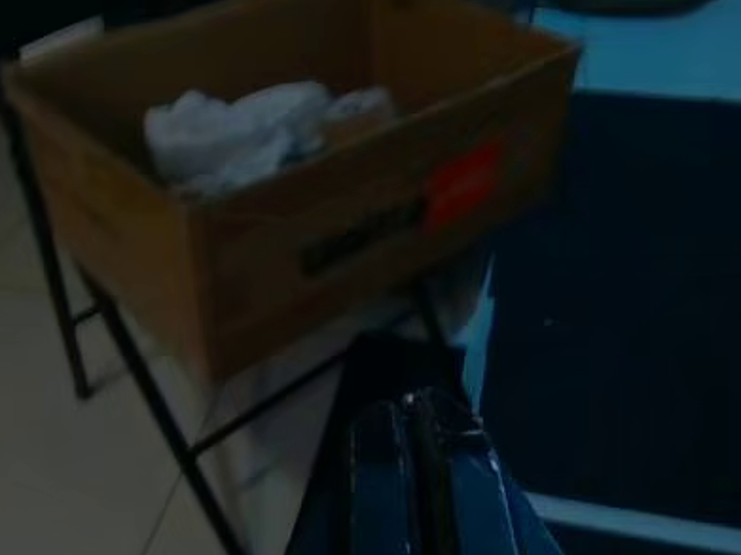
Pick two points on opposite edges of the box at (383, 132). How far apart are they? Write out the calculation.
Physical size ≈ 50.7 cm
Opposite edges: (59, 241), (575, 69)
Size in the image = √((575 - 59)² + (241 - 69)²) = 544 px
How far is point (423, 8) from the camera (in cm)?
85.5
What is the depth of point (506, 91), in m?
0.669
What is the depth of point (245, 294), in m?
0.583
